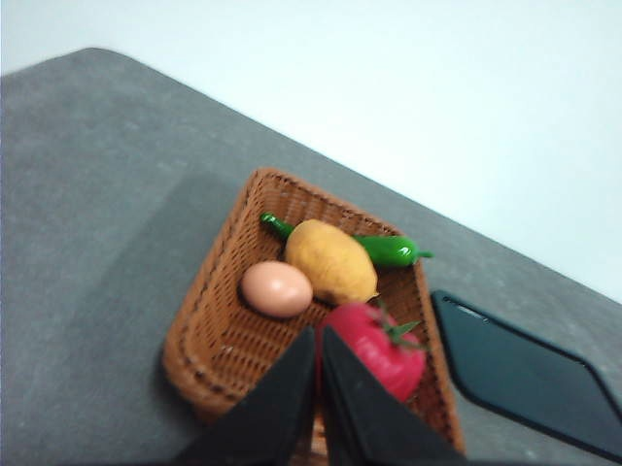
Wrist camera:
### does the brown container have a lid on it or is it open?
it's open at the top, with no lid on it.

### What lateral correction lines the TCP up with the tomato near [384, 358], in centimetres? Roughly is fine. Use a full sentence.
Taken left-right from the claw, the tomato near [384, 358] is located 4 cm to the right.

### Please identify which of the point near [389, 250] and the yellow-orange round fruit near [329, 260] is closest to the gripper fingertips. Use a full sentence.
The fingertips lie closer to one of the point near [389, 250] and the yellow-orange round fruit near [329, 260]: the yellow-orange round fruit.

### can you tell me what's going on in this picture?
a brown box on a grey surface holds a red tomato, a yellow fruit or vegetable, a light brown egg-shaped item and something green like a pepper. a dark, flat tray-like object sits off to the right. the dark gripper is reaching in from the bottom, in front of the tomato.

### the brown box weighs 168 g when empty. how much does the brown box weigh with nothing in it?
168 g

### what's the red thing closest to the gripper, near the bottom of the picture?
a tomato

